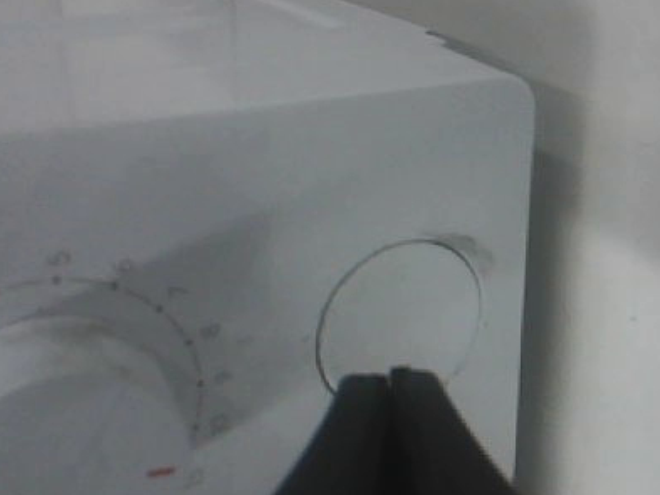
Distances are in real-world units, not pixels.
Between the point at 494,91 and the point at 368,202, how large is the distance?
0.030 metres

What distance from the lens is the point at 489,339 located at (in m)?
0.157

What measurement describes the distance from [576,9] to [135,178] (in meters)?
0.089

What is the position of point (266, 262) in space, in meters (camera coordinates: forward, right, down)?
(0.133, -0.010, 0.002)

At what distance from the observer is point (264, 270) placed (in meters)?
0.134

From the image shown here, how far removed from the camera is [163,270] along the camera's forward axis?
127 millimetres

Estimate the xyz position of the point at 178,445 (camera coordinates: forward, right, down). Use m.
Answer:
(0.125, -0.022, 0.029)

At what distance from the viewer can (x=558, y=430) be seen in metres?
0.183

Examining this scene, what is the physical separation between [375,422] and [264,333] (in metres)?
0.040

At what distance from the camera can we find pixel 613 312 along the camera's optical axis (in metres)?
0.160

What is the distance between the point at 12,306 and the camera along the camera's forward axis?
0.120 metres

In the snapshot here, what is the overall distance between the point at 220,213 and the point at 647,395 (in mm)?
87

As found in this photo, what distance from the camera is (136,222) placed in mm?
124

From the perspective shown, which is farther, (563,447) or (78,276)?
(563,447)

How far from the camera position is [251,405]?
0.139 meters

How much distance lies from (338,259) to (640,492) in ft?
0.258

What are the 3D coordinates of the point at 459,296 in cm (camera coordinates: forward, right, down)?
(15.0, 2.3, 0.9)

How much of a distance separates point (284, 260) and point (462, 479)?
57 mm

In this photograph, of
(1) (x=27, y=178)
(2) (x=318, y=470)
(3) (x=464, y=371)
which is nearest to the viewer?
(2) (x=318, y=470)

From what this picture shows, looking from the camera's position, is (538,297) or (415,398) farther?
(538,297)

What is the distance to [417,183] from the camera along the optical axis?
140 millimetres

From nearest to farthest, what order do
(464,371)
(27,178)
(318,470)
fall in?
(318,470), (27,178), (464,371)
